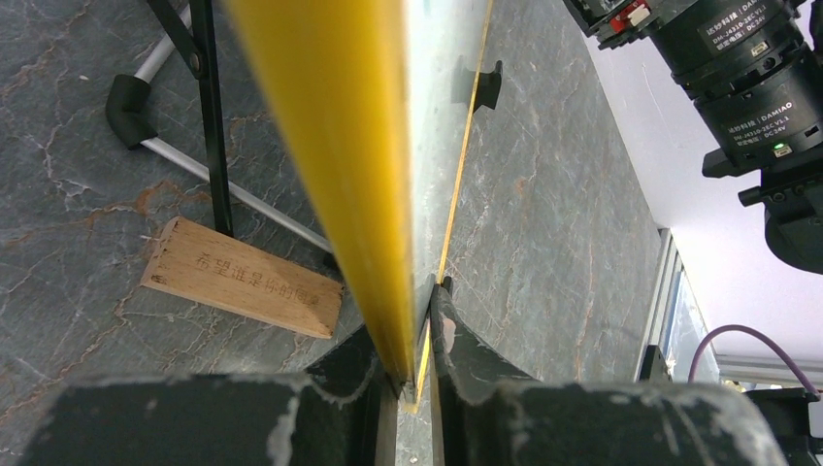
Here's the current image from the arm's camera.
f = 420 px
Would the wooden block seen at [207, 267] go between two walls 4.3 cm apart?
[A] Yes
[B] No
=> A
